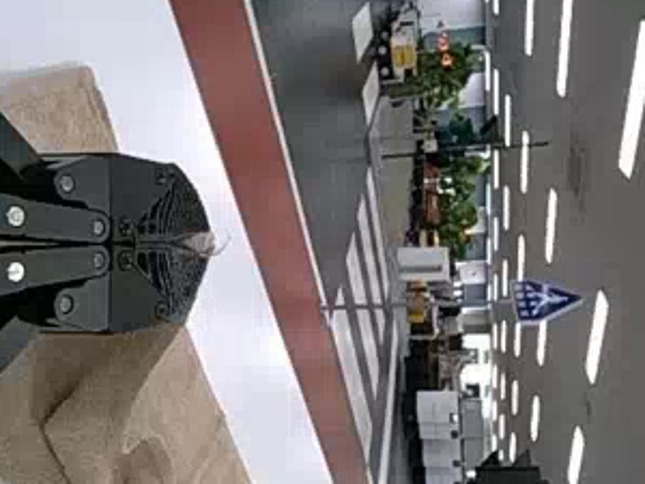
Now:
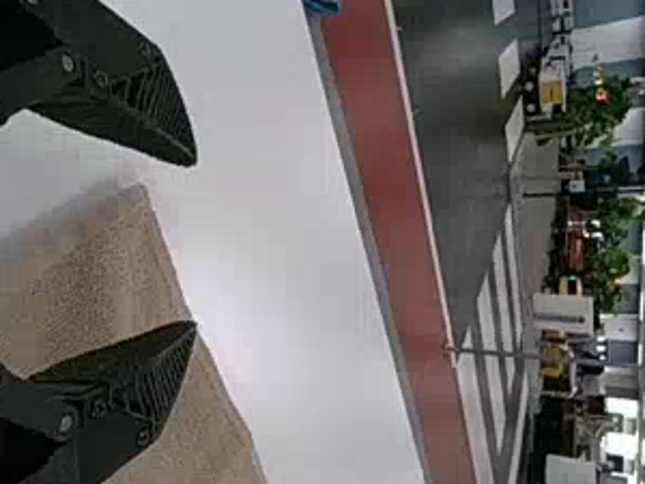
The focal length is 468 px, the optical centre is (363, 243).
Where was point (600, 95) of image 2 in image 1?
[446, 61]
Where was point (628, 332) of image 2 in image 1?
[479, 275]
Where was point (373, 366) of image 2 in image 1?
[255, 316]
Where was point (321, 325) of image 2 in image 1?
[207, 284]
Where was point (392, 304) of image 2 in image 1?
[264, 269]
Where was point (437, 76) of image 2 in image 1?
[292, 38]
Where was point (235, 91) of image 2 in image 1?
[113, 81]
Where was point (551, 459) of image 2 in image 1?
[420, 394]
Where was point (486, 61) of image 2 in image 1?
[341, 24]
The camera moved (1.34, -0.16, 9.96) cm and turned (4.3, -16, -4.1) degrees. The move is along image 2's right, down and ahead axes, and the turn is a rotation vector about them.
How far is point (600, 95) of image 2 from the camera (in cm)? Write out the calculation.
In image 1: (446, 61)
Lens distortion: small
With the camera's turn undone = (446, 61) rotated by (-4.3, 16, 4.1) degrees = (600, 97)
Shift in y = 97 − 95 = 2 px, too small to triangulate
Estimated depth ≈ 816.7 cm
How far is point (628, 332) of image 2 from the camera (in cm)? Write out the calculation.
In image 1: (479, 275)
Lens distortion: small
With the camera's turn undone = (479, 275) rotated by (-4.3, 16, 4.1) degrees = (630, 331)
Shift in x = 630 − 628 = 2 px, too small to triangulate
Estimated depth ≈ 1489.9 cm
